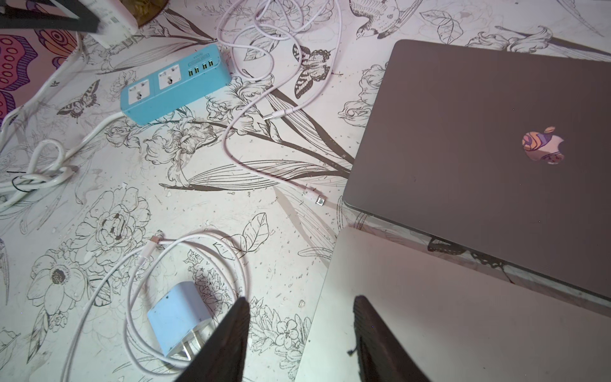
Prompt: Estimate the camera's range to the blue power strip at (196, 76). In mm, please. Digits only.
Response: 297

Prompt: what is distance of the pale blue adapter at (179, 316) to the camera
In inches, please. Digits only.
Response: 7.6

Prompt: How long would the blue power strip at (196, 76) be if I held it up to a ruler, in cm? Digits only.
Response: 15.6

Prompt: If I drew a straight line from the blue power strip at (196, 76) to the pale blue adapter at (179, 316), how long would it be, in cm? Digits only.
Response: 27.5

